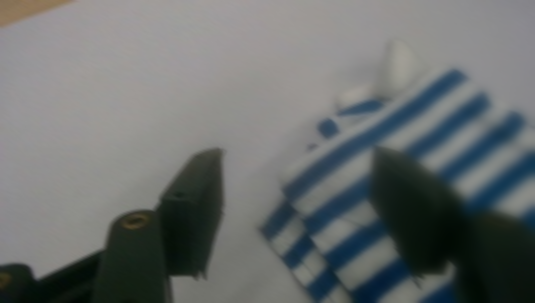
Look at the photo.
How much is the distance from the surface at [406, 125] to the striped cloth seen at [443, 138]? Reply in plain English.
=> The distance of the surface at [406, 125] from the striped cloth seen at [443, 138] is about 0.8 inches.
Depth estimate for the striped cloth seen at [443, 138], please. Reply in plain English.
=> From the viewpoint of this photo, the striped cloth seen at [443, 138] is 5.8 inches away.
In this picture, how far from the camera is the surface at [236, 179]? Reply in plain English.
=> Measured from the camera, the surface at [236, 179] is 6.2 inches away.
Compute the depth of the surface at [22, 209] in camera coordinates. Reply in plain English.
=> As far as I can tell, the surface at [22, 209] is 5.8 inches from the camera.
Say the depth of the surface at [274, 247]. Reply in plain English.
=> The camera sees the surface at [274, 247] at a depth of 5.5 inches.
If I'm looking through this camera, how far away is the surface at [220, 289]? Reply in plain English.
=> The distance from the camera to the surface at [220, 289] is 5.1 inches.
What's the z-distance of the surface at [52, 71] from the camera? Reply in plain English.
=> The range from the camera to the surface at [52, 71] is 7.9 inches.
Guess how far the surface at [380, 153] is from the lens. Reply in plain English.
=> The distance between the lens and the surface at [380, 153] is 3.7 inches.
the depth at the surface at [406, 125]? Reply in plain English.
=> The camera is separated from the surface at [406, 125] by 6.0 inches.
